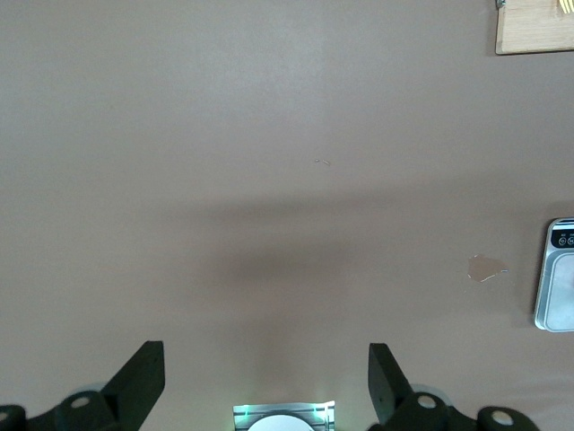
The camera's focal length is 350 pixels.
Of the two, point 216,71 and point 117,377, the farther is point 216,71.
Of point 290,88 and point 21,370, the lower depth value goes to point 290,88.
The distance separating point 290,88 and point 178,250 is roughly 12.4 inches.
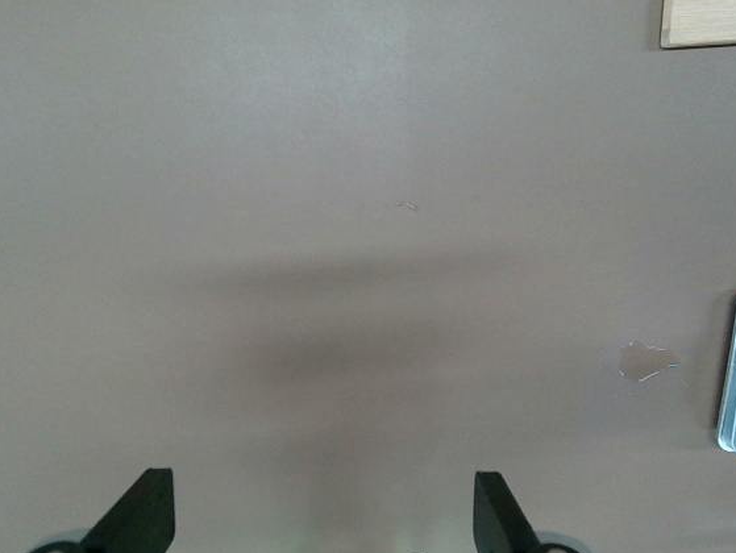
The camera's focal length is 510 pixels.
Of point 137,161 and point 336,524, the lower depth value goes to point 137,161.
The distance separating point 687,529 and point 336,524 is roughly 18.0 inches.
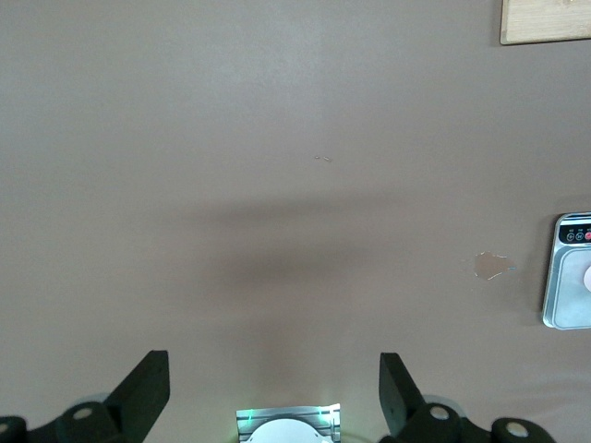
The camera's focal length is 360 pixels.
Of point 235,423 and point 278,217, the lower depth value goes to point 278,217.
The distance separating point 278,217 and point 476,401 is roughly 20.5 inches.
